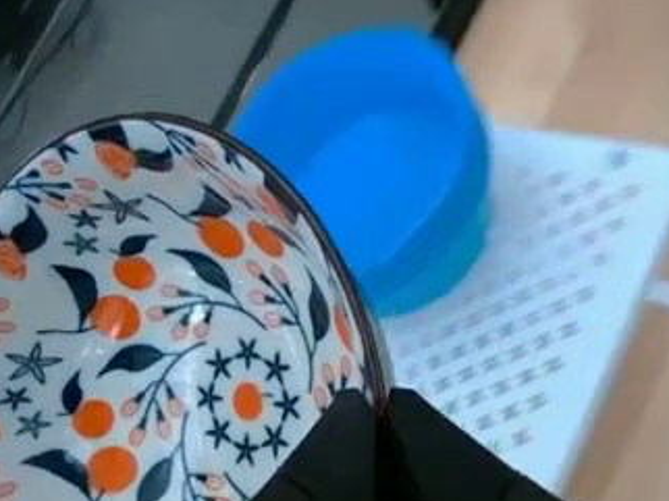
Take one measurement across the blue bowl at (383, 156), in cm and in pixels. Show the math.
Physical size ~ 12.1 cm
Edge pixels: (308, 50), (475, 260)
Size in pixels = sqrt((475 - 308)**2 + (260 - 50)**2) = 268 px
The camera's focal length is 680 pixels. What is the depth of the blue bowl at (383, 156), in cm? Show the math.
Distance = focal length * physical size / size in pixels = 680 * 12.1 / 268 = 30.7 cm
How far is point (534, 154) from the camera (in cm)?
30.8
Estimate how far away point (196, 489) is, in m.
0.161
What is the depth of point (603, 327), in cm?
26.7
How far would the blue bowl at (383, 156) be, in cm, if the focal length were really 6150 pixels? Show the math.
Distance = focal length * physical size / size in pixels = 6150 * 12.1 / 268 = 277.7 cm
